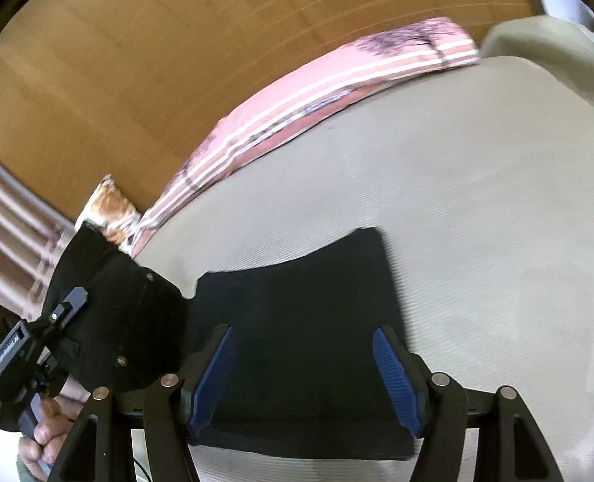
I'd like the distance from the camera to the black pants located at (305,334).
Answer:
21.8cm
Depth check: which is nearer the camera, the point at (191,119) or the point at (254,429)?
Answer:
the point at (254,429)
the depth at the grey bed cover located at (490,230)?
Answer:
17.3cm
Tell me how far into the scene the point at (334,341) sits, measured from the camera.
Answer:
19.9cm
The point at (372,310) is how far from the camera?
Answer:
19.5cm
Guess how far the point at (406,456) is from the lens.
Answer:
11.2cm
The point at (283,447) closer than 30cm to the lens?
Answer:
yep
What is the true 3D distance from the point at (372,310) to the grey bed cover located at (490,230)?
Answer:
12.8cm
